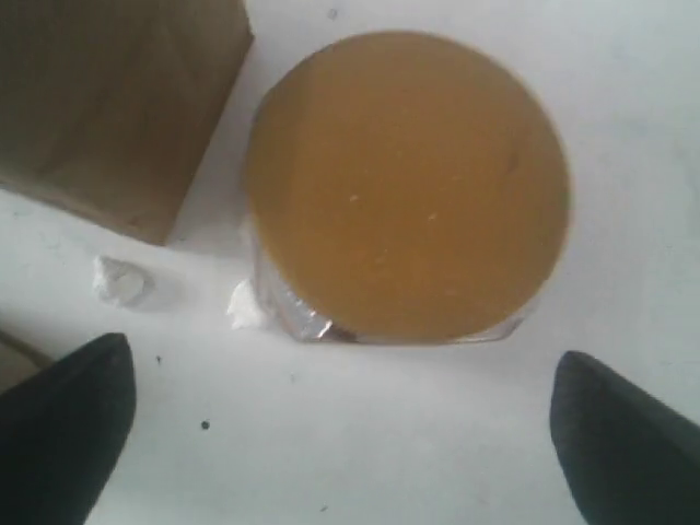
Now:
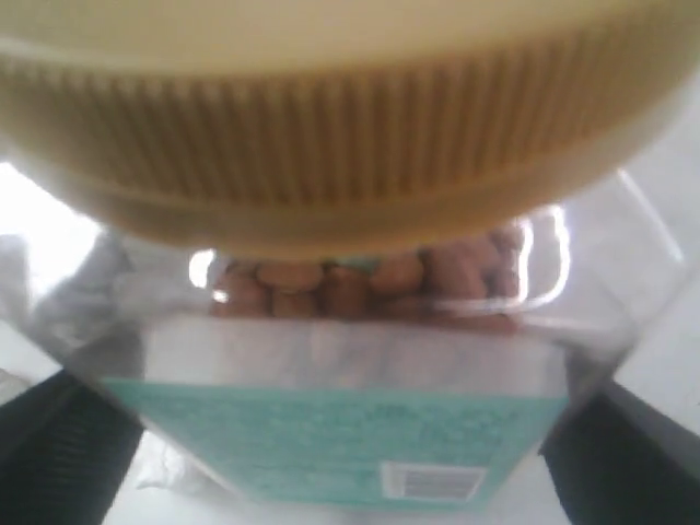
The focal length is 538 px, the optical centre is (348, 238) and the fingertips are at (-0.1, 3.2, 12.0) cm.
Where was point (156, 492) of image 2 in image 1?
[245, 332]
